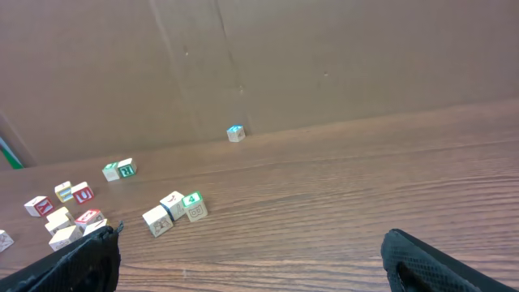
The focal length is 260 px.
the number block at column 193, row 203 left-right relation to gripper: left
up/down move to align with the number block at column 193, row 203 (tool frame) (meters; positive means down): 0.173
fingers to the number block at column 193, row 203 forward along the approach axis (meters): 0.250
